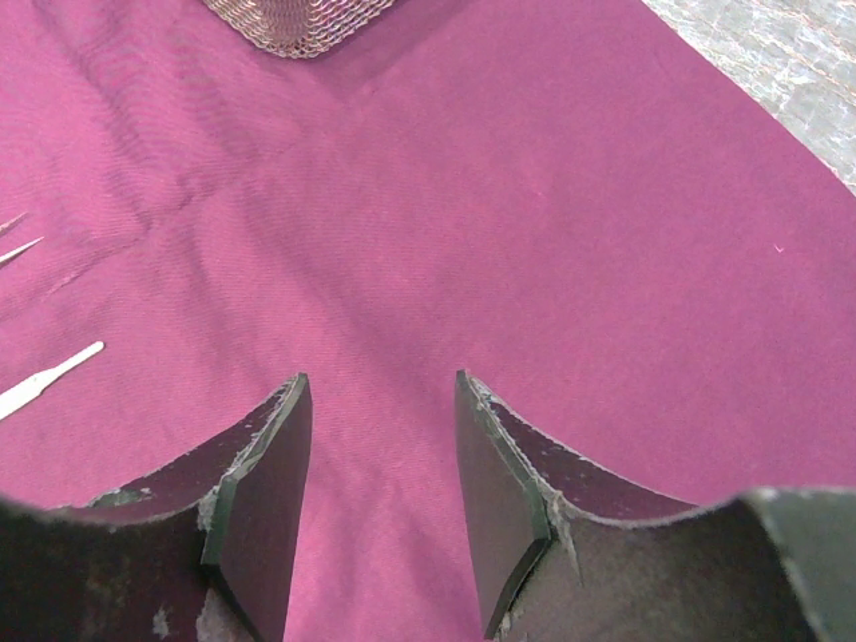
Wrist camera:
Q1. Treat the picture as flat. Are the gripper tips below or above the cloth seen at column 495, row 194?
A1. below

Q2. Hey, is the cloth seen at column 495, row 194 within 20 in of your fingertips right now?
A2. yes

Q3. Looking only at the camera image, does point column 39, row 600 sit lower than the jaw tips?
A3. yes

